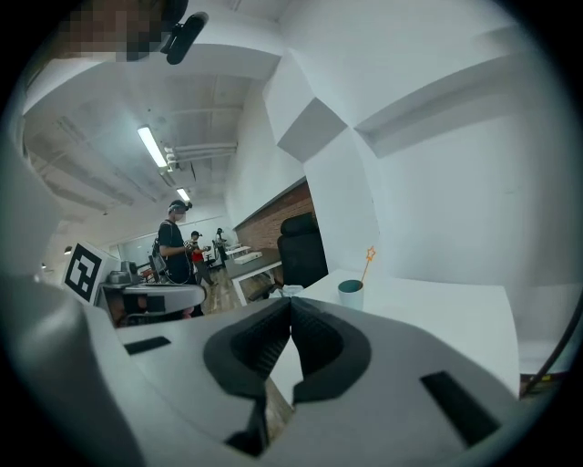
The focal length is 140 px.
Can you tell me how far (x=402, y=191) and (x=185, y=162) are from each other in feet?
11.92

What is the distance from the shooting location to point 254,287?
8.433 feet

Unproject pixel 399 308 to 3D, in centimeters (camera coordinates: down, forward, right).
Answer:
(25.4, 33.6, 34.8)

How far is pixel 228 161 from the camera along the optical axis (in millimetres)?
3228

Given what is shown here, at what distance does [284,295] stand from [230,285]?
8.551ft

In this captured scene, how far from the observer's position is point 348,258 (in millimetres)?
735

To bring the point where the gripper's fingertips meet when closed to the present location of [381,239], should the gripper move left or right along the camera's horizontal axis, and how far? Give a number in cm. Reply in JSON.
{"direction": "right", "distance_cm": 41.1}

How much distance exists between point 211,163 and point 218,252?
3.02m

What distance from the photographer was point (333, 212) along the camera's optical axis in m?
0.76

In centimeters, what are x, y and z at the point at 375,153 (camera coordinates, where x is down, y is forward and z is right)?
(-40.4, 60.7, 45.0)

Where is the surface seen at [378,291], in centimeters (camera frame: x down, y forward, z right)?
(24.7, 46.7, 35.0)

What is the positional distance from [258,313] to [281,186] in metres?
1.29

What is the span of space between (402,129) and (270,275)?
8.810ft

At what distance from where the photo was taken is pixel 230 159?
3013mm

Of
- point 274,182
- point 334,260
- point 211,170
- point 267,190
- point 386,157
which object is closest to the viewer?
point 386,157

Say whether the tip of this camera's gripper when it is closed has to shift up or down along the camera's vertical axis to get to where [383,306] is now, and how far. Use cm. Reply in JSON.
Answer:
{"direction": "down", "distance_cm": 20.8}

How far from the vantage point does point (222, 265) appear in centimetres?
466.0

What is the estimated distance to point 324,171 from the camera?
2.404ft

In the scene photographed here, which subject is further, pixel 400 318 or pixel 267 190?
pixel 267 190

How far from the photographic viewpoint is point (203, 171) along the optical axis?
322.5 cm

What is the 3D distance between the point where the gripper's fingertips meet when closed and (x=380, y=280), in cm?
61.7

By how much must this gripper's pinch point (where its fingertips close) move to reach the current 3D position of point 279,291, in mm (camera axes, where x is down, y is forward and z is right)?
(416, 882, -82)

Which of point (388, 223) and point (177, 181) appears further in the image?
point (177, 181)

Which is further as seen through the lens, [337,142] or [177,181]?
[177,181]

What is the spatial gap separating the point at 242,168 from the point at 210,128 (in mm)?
996

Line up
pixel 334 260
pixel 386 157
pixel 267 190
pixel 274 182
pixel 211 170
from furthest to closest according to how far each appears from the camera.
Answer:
pixel 211 170
pixel 267 190
pixel 274 182
pixel 334 260
pixel 386 157

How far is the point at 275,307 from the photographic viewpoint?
0.295ft
